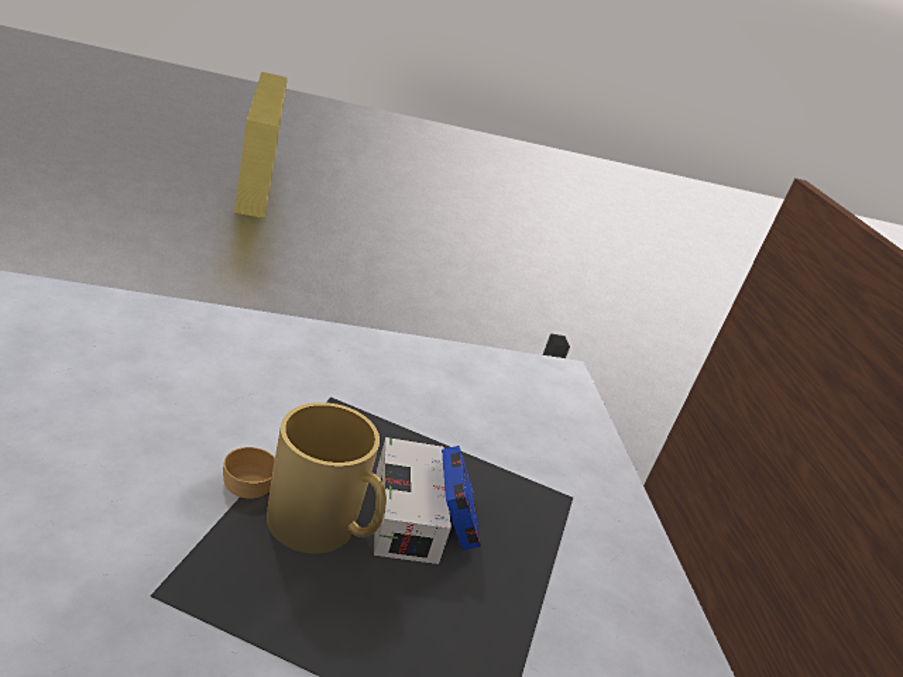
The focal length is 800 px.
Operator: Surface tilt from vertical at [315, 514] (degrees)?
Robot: 1
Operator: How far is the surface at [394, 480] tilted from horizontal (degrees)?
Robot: 0
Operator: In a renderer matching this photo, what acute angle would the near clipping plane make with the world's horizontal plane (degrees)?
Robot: 61
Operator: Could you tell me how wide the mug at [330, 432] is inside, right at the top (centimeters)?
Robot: 9
